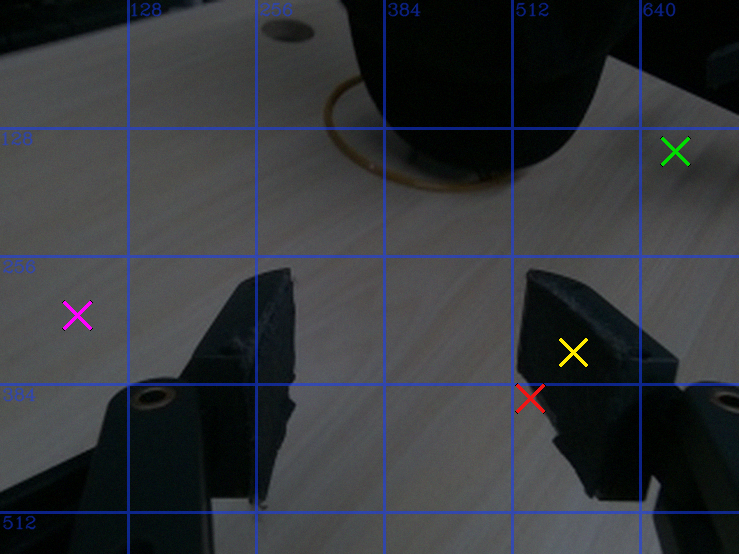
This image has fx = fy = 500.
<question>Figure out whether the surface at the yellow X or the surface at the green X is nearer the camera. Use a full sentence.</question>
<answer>Between the surface at the green X and the surface at the yellow X, the one closer to the camera is the surface at the yellow X.</answer>
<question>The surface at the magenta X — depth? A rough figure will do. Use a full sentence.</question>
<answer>Seen from the camera, the surface at the magenta X lies at a depth of 0.24 meters.</answer>
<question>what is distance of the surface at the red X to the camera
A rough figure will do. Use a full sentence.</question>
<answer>From the lens, the surface at the red X is about 0.25 meters away.</answer>
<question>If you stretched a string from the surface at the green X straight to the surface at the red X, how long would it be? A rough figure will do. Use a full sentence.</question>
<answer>The estimated distance from the surface at the red X to the surface at the green X is 0.31 meters.</answer>
